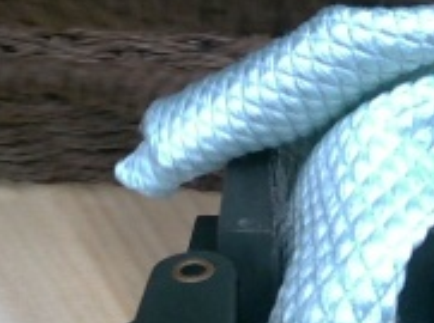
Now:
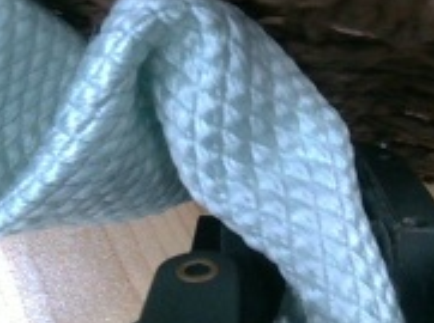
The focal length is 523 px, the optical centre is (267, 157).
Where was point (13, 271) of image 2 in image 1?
out of view
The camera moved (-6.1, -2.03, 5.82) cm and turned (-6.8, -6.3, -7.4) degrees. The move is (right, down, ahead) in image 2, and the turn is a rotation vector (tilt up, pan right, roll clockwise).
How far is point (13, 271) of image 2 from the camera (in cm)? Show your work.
Same point in image 1: out of view, so can't triangulate
Estimated depth: about 12.2 cm
